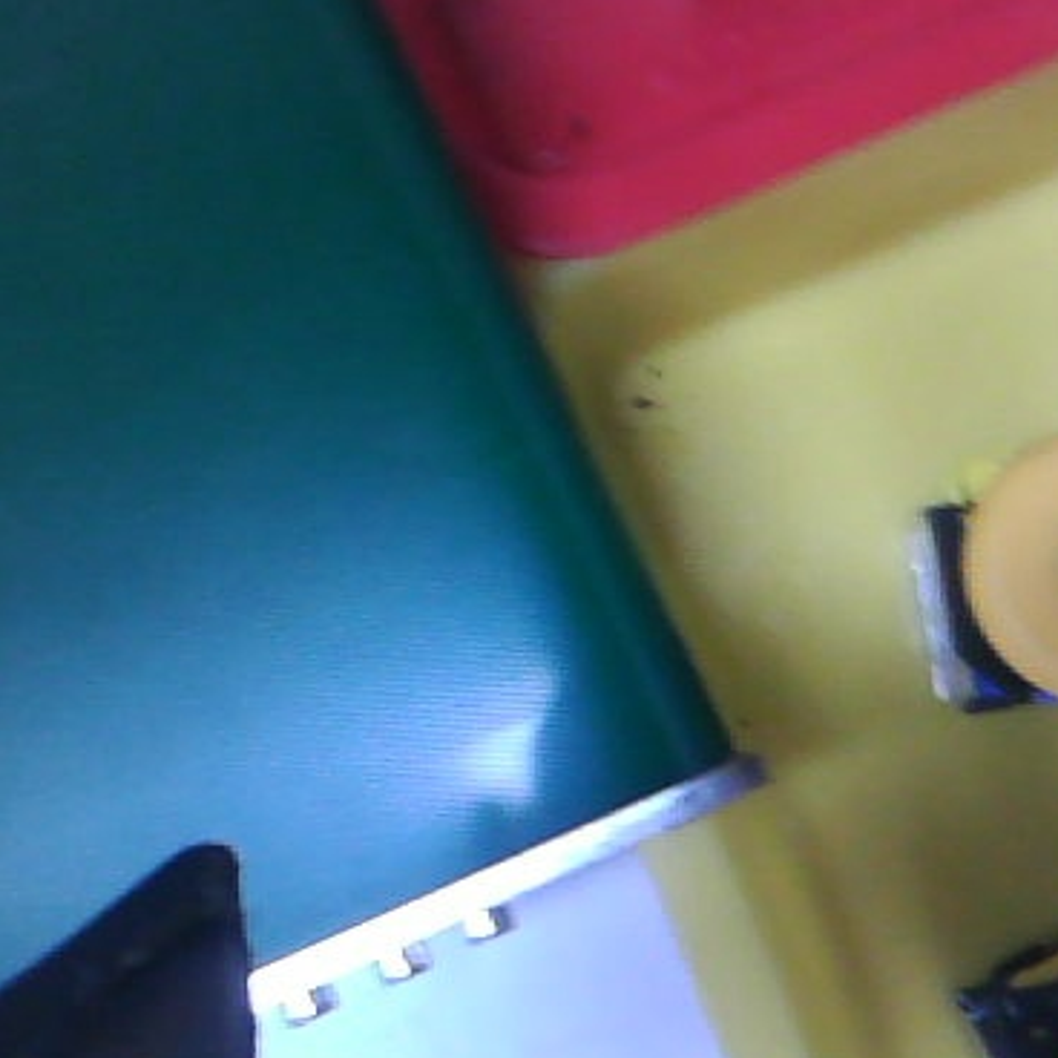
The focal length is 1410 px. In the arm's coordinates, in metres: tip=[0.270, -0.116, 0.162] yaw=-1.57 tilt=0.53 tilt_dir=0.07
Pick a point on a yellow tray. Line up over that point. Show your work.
Yellow tray: at (794, 363)
Where the gripper would land: (737, 872)
Offset right in the picture ≈ 0.013 m
Offset up in the picture ≈ 0.095 m
Picture right, in the arm's axes = (cos(yaw), sin(yaw)) = (cos(-1.57), sin(-1.57)) = (0.001, -1.000)
Picture up, in the arm's axes = (-sin(yaw), cos(yaw)) = (1.000, 0.001)
Move = offset right × picture right + offset up × picture up = 0.013 × (0.001, -1.000) + 0.095 × (1.000, 0.001) = (0.095, -0.013) m
Target = tip + move = (0.270, -0.116) + (0.095, -0.013) = (0.365, -0.129) m
Distance to move = √(0.095² + (-0.013)²) = 0.096 m
Lined up to begin with (within 0.02 m)? 0.096 ≥ 0.02, so no
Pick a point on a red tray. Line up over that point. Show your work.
Red tray: at (610, 96)
Where the gripper would land: (737, 872)
Offset right in the picture ≈ -0.022 m
Offset up in the picture ≈ 0.149 m
Picture right, in the arm's axes = (cos(yaw), sin(yaw)) = (cos(-1.57), sin(-1.57)) = (0.001, -1.000)
Picture up, in the arm's axes = (-sin(yaw), cos(yaw)) = (1.000, 0.001)
Move = offset right × picture right + offset up × picture up = -0.022 × (0.001, -1.000) + 0.149 × (1.000, 0.001) = (0.149, 0.022) m
Target = tip + move = (0.270, -0.116) + (0.149, 0.022) = (0.419, -0.094) m
Distance to move = √(0.149² + 0.022²) = 0.151 m
Lined up to begin with (within 0.02 m)? 0.151 ≥ 0.02, so no
